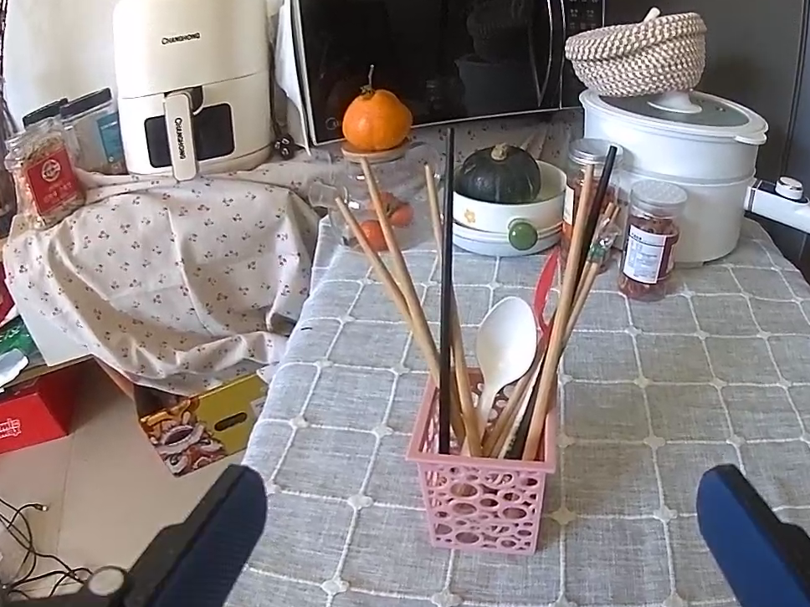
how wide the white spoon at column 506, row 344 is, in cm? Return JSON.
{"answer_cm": 3.4}
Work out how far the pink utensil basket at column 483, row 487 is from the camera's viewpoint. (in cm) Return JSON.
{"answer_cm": 27.1}
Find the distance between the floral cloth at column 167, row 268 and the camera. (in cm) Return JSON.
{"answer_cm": 60.6}
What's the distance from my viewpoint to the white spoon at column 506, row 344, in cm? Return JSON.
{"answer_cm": 29.5}
